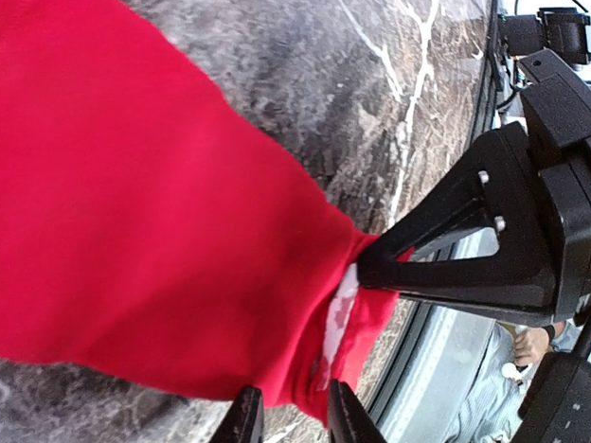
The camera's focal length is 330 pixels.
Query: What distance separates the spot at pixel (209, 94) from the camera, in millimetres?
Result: about 79 millimetres
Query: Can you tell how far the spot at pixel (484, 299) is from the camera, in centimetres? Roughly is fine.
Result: about 9 centimetres
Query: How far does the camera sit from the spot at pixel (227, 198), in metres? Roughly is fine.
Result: about 0.09 metres
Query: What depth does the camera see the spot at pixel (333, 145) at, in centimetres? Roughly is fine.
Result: about 13 centimetres
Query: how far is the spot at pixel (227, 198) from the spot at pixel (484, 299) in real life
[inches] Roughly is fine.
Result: about 3 inches
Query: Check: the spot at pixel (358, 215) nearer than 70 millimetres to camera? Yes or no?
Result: no
